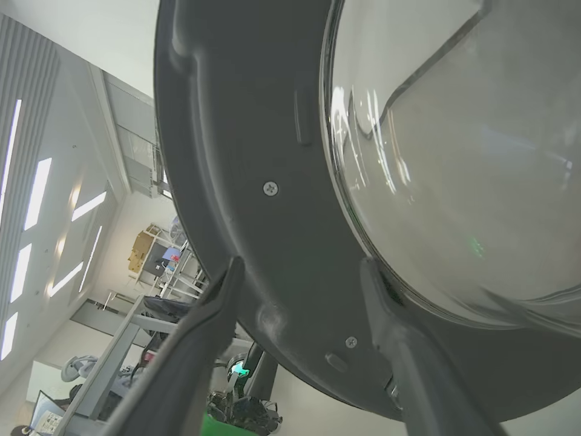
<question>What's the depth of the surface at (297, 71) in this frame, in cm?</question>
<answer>14.0 centimeters</answer>
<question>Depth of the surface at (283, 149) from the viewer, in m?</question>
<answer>0.146 meters</answer>
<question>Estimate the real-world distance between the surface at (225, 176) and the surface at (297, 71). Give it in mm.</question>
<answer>61 millimeters</answer>
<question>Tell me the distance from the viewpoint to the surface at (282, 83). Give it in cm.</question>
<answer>14.0 centimeters</answer>
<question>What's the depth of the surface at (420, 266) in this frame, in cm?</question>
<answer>16.9 centimeters</answer>
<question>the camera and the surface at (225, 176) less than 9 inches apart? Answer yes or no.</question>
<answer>yes</answer>
